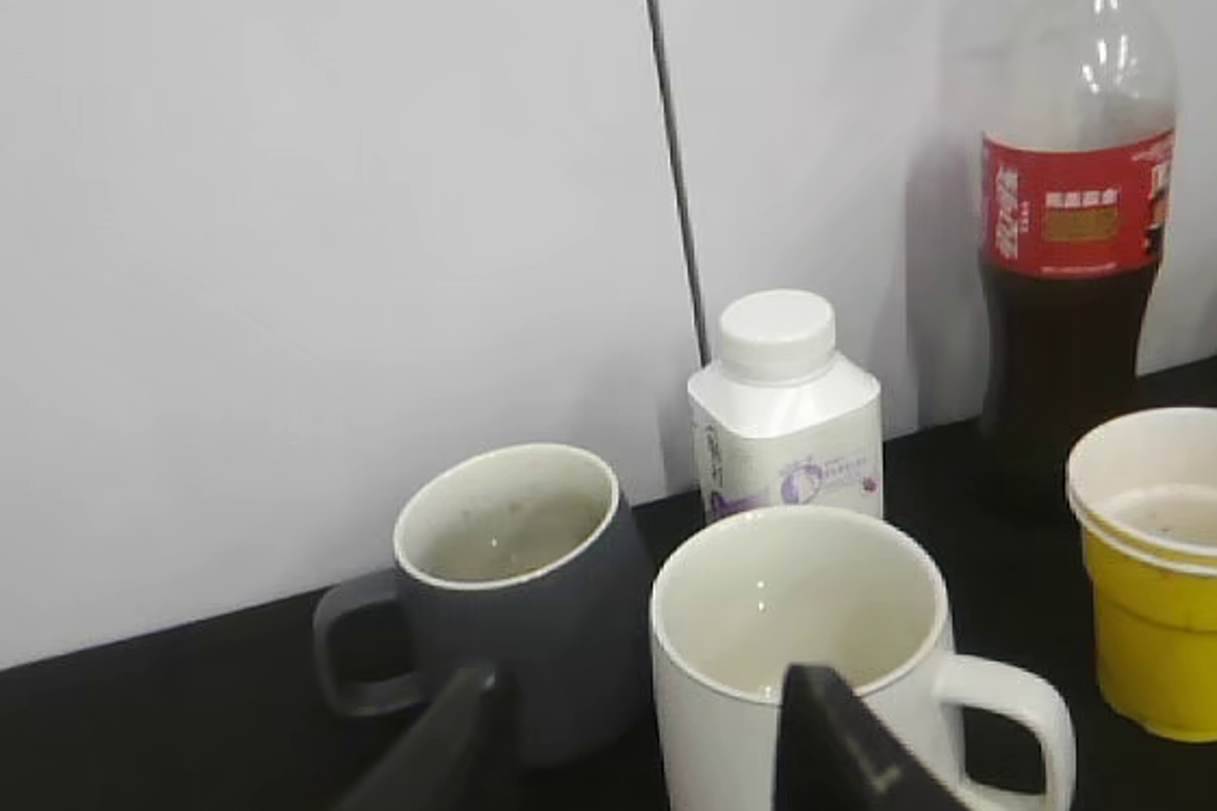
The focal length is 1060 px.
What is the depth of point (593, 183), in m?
0.402
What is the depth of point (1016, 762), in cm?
32.5
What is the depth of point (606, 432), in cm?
45.5
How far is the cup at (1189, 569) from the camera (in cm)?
31.6
